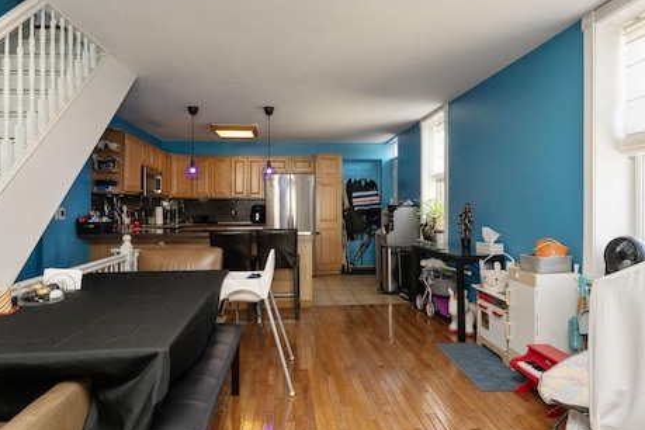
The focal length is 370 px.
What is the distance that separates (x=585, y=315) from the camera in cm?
248

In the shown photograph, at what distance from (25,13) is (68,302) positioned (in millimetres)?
1640

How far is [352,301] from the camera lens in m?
5.19

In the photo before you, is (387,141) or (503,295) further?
(387,141)

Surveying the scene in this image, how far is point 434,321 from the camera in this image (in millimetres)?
4303

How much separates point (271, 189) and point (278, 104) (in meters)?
2.38

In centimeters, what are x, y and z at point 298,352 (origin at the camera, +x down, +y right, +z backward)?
(119, -22, -333)

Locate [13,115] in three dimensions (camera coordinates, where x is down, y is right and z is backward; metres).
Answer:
(-0.63, -1.95, -2.25)

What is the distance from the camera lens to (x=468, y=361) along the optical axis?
3147 millimetres

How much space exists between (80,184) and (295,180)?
138 inches

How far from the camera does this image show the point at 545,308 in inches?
109

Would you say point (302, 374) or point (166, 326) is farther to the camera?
point (302, 374)

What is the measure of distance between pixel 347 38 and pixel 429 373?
261 cm

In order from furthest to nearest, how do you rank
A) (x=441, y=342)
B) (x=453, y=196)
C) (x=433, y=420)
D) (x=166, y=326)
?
(x=453, y=196)
(x=441, y=342)
(x=433, y=420)
(x=166, y=326)

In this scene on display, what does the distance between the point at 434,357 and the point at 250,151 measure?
202 inches

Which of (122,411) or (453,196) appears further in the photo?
(453,196)

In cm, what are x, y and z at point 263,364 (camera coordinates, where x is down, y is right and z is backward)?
(119, -48, -305)

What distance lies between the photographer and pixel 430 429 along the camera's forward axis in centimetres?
221

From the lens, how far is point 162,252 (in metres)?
3.06

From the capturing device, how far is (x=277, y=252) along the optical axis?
4226mm

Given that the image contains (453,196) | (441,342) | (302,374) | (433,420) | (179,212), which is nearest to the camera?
(433,420)

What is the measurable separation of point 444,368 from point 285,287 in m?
2.29

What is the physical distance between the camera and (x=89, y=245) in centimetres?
418
